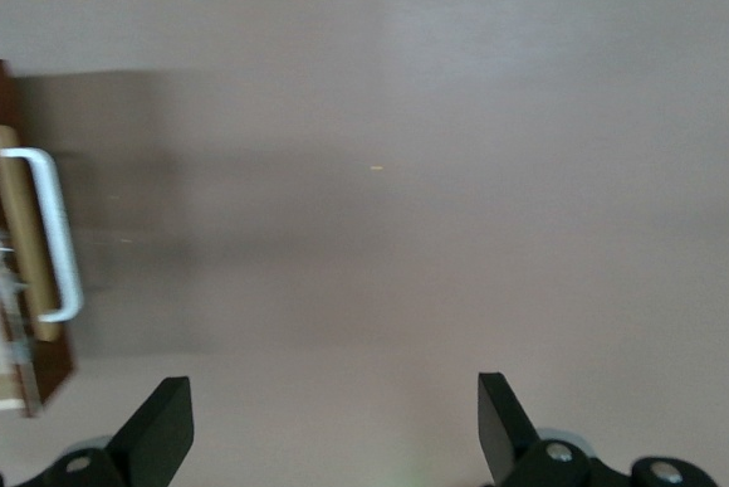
**Question:** I need the distance from the fingertips to the handle @ (49,229). Reply in plain English.
**Answer:** The gap from the gripper tips to the handle @ (49,229) is around 43.9 cm.

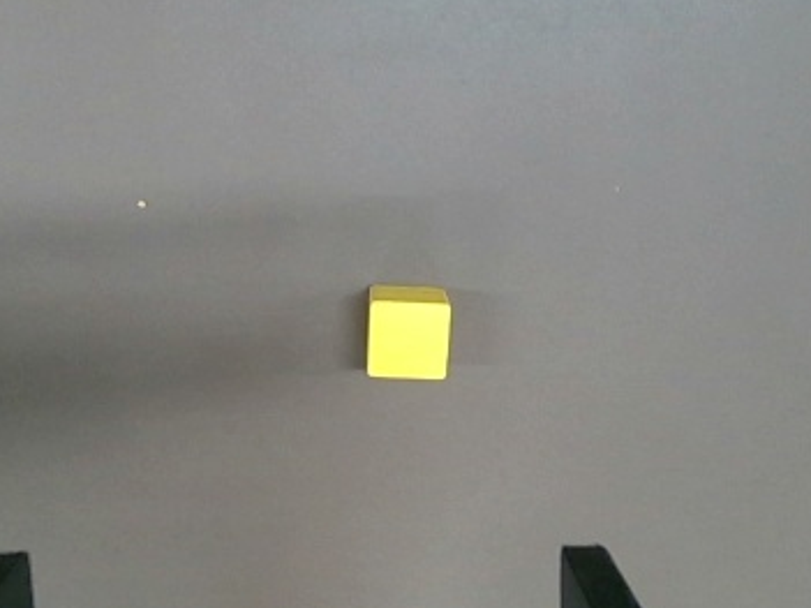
**Question:** I need the distance from the fingertips to the yellow block. Reply in plain English.
**Answer:** The gap from the gripper tips to the yellow block is around 38.7 cm.

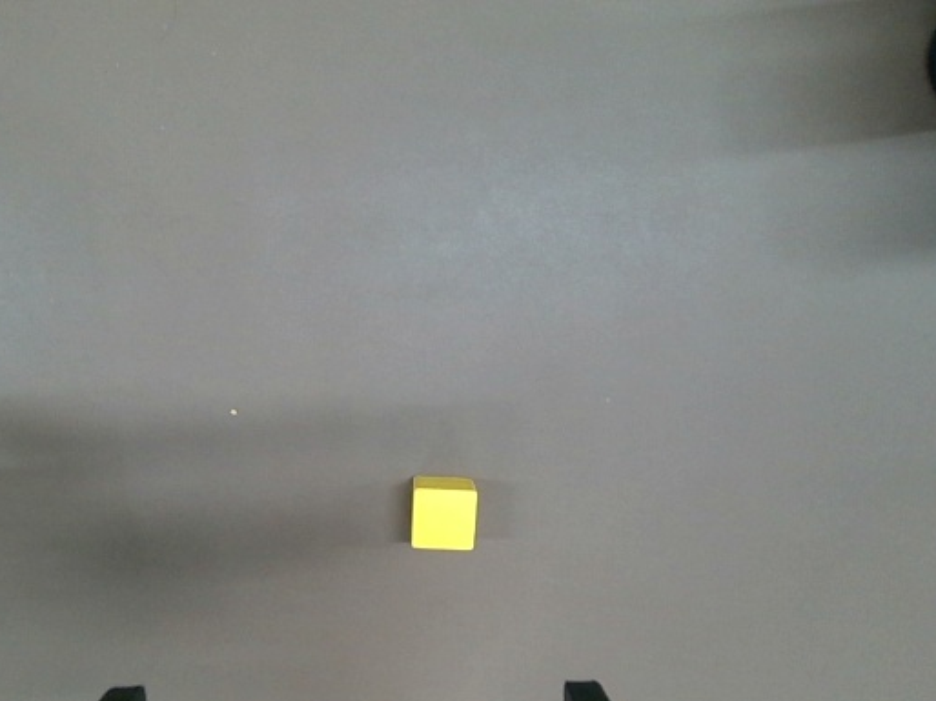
**Question:** I need the distance from the fingertips to the yellow block. Reply in plain English.
**Answer:** The gap from the gripper tips to the yellow block is around 38.6 cm.

